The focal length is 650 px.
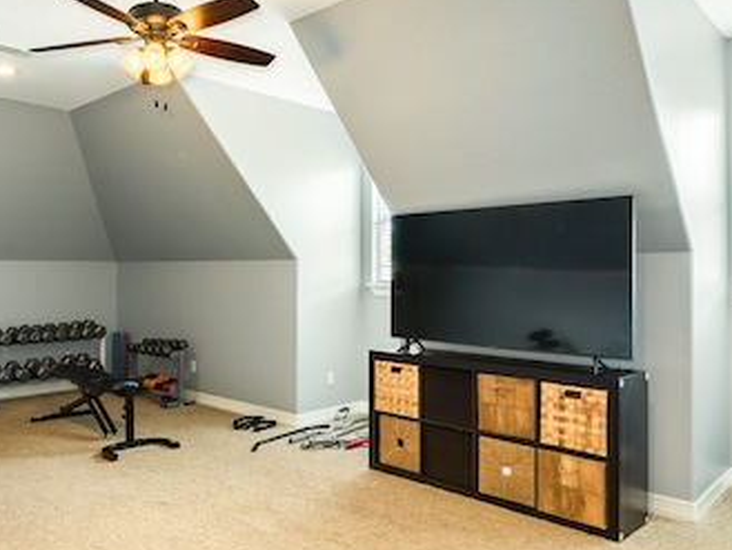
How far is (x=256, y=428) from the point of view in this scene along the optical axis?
552 cm

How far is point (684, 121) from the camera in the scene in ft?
12.8

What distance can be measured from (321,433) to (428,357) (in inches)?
58.3

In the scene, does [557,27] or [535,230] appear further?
[535,230]

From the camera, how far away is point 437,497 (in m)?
4.15

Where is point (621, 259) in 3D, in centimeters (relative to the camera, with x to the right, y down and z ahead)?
(131, -9, 384)

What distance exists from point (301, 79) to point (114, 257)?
3661 millimetres

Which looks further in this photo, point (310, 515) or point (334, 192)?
point (334, 192)

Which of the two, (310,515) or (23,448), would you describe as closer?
(310,515)

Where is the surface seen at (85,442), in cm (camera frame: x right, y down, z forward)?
(-228, 136, 493)

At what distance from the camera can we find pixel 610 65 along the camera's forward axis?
11.1 ft

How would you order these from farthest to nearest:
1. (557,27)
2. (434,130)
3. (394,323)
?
(394,323), (434,130), (557,27)

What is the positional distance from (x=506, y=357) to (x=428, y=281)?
69 centimetres

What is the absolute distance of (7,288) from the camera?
6.47 metres

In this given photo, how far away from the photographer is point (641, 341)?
165 inches

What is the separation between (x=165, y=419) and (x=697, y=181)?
4.40m

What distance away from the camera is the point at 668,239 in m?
4.05

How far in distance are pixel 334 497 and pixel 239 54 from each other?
2637mm

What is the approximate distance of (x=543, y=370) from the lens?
4021 millimetres

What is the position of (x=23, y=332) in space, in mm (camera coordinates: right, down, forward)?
(-3653, 625, 6349)

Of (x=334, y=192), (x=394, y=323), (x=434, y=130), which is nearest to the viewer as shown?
(x=434, y=130)

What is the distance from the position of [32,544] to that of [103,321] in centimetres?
468

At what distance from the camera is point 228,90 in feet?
16.5
